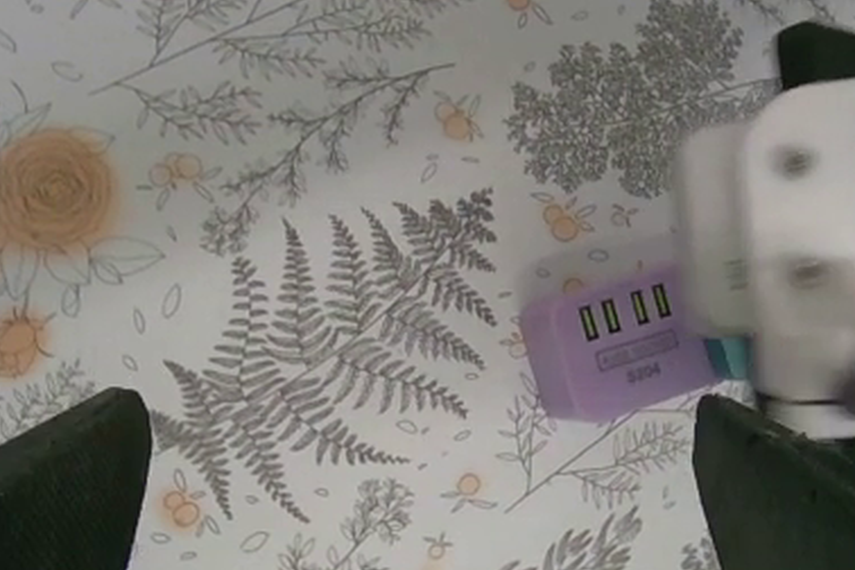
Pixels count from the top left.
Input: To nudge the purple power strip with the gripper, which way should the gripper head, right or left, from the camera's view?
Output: right
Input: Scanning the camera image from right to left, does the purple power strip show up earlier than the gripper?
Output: yes
